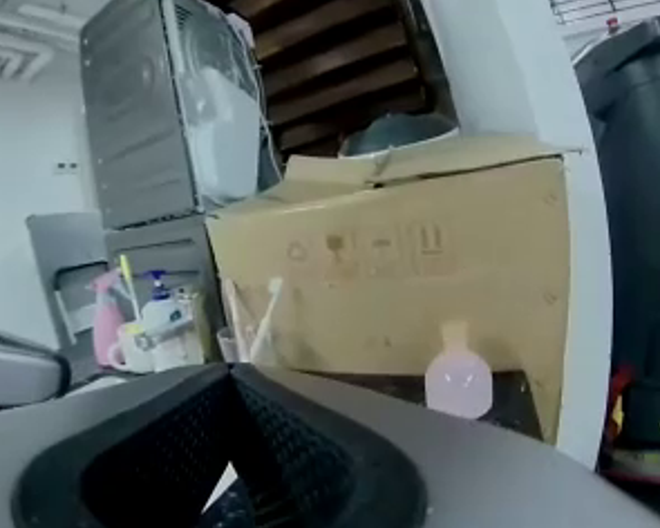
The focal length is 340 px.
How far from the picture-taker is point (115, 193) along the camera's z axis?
974mm

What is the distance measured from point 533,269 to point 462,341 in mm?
122

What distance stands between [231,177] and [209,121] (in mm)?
189

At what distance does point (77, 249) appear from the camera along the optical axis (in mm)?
1939

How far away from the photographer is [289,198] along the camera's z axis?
34.83 inches

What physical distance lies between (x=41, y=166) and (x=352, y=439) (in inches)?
110.98

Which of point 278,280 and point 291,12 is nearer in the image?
point 278,280

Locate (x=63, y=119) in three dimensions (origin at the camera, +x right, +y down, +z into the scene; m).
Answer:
(-2.083, -1.094, 1.970)

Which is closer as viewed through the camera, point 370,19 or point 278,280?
point 278,280

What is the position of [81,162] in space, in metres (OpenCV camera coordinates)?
(-1.977, -0.768, 2.152)

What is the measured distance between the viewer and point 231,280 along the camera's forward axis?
0.561m

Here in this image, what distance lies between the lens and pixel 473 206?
0.396 metres

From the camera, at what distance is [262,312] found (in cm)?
55.9

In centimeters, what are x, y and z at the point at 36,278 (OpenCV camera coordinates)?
(-199.2, 19.5, 181.9)

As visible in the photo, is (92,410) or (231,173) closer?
(92,410)

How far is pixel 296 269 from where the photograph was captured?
0.505 m

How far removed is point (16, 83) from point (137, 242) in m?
2.138

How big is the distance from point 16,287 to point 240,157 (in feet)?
6.496

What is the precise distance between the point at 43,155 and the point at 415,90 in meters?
2.762

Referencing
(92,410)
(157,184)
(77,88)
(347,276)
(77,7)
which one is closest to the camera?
(92,410)

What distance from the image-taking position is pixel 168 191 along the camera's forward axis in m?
0.891

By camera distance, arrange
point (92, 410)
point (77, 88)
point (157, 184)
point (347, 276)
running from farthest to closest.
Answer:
point (77, 88) → point (157, 184) → point (347, 276) → point (92, 410)

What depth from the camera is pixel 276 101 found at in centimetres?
223.5
